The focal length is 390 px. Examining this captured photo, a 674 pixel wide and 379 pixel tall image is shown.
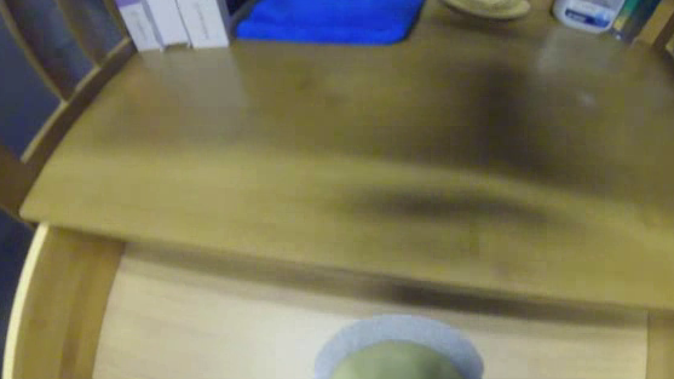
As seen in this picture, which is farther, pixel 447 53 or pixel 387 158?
pixel 447 53

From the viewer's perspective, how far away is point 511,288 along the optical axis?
0.544 feet

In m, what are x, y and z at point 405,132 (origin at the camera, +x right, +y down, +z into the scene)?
(0.039, -0.039, 0.225)

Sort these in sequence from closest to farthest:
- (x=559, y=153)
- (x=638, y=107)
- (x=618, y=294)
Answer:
(x=618, y=294), (x=559, y=153), (x=638, y=107)

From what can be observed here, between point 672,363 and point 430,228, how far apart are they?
233 mm

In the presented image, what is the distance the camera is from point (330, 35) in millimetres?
283

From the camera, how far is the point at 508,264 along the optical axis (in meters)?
0.172

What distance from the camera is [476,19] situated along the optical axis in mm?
310

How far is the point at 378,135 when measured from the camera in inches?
8.85

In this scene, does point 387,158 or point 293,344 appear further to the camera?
point 293,344

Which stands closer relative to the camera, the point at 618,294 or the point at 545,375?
the point at 618,294

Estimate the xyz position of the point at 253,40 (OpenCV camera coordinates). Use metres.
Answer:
(-0.074, -0.147, 0.303)

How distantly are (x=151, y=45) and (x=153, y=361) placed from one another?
312 millimetres

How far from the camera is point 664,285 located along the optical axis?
6.04 inches

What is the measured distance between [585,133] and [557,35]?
0.155 m

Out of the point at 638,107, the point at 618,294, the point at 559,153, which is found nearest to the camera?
the point at 618,294

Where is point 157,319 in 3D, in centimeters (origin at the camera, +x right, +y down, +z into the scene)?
(-15.3, 11.2, 28.0)

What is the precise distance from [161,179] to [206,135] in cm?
4.3

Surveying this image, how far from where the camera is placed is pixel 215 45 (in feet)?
0.998

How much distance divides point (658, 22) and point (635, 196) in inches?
11.63

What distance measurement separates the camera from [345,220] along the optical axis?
0.632 feet

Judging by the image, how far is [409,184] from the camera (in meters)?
0.203

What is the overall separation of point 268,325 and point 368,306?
3.04 inches
